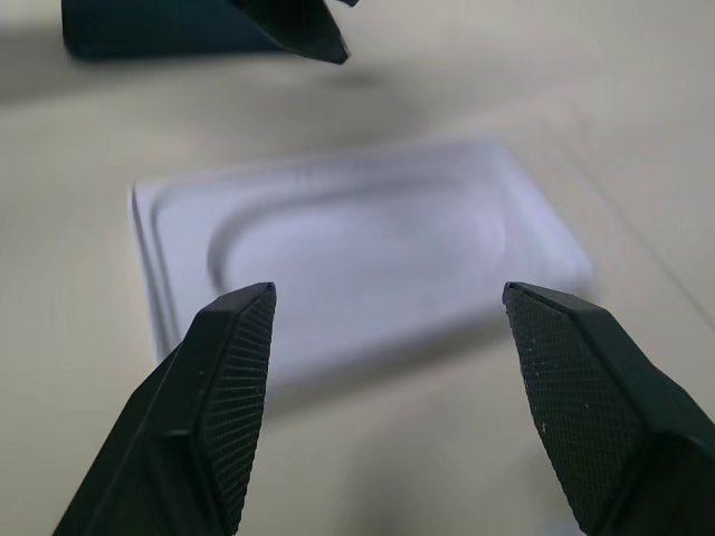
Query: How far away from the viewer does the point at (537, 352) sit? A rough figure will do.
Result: Roughly 9 cm from the viewpoint.
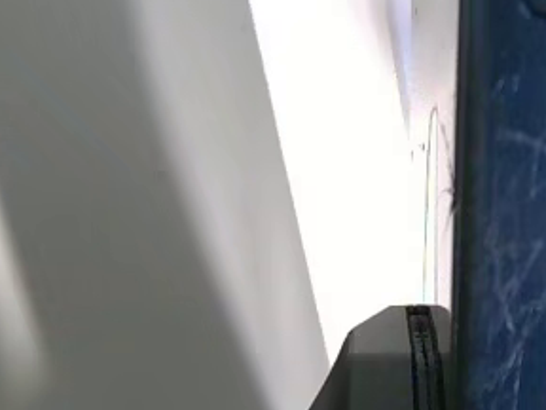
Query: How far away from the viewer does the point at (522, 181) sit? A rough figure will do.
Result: Roughly 6 cm from the viewpoint.
